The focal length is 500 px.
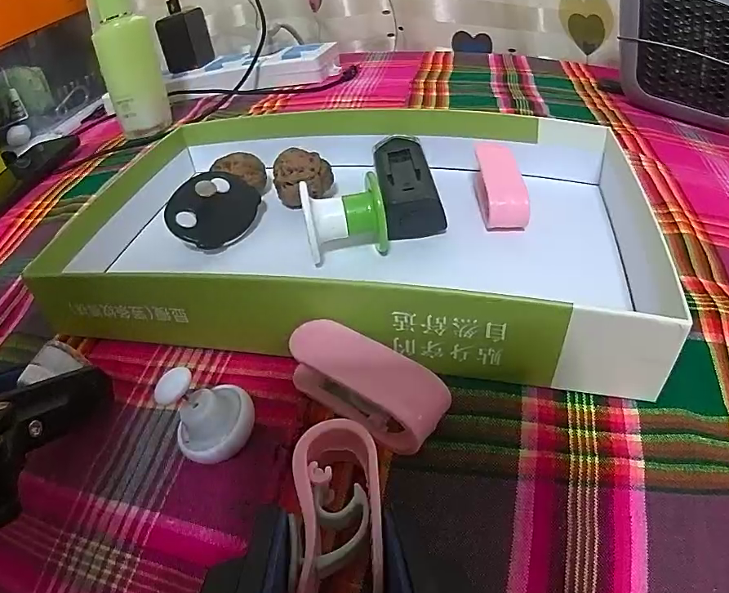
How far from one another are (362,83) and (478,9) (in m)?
0.197

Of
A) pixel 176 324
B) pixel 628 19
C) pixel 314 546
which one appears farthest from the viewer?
pixel 628 19

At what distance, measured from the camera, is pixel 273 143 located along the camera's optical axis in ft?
0.901

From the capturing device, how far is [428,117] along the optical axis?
0.247 m

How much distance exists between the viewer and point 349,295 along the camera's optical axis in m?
0.143

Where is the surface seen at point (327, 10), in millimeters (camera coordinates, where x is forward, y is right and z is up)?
(518, -35, 338)

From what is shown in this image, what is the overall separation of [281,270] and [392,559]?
140mm

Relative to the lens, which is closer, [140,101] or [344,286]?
[344,286]

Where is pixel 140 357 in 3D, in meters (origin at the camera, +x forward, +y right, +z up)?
(0.179, -0.086, -0.021)

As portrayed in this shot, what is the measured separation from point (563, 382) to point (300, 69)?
387mm

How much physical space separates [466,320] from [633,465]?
0.066 meters

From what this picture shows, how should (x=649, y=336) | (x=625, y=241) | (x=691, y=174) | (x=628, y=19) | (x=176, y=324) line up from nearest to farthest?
(x=649, y=336) → (x=176, y=324) → (x=625, y=241) → (x=691, y=174) → (x=628, y=19)

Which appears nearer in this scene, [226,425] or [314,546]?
[314,546]

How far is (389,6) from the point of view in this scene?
50.8 centimetres

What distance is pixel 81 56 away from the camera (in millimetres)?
539

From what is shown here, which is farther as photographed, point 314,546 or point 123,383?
point 123,383

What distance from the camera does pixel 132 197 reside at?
0.796 feet

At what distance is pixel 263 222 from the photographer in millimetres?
241

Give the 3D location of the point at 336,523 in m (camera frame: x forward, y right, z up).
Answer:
(0.111, -0.006, -0.054)

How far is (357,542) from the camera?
0.108m

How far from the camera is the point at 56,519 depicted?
127mm

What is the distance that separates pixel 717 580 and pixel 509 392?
8.7cm

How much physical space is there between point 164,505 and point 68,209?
0.849 feet
